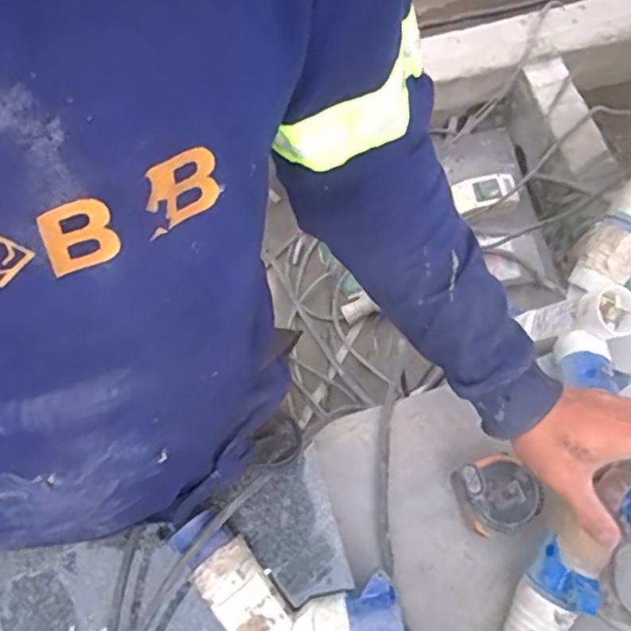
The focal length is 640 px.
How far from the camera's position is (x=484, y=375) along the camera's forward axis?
1.516 feet

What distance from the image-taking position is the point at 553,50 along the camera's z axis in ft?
4.450

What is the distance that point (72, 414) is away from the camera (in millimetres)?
299

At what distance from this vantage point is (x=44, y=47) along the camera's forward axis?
17.3 cm

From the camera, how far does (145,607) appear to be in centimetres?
53.1

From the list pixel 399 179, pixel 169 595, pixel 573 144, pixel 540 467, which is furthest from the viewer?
pixel 573 144

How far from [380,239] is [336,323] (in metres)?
0.960

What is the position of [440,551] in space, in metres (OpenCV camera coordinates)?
(0.113, 0.214, 0.579)

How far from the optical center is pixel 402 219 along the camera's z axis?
42.1cm

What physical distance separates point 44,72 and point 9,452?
0.192 metres

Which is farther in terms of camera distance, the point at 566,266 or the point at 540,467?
the point at 566,266

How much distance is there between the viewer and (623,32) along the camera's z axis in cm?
134.3

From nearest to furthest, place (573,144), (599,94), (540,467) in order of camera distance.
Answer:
(540,467)
(573,144)
(599,94)

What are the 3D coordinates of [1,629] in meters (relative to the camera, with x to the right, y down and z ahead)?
(-0.257, 0.257, 0.524)

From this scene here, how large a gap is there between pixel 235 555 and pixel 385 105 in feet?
1.186

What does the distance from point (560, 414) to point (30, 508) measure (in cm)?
35.5

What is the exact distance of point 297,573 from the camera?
0.541 m

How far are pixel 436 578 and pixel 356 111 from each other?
0.429m

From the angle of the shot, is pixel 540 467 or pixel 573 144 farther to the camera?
pixel 573 144

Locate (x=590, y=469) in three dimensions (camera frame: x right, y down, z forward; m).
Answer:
(0.191, 0.107, 0.444)

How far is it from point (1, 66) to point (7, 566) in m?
0.497

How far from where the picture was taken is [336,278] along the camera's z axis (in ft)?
4.641
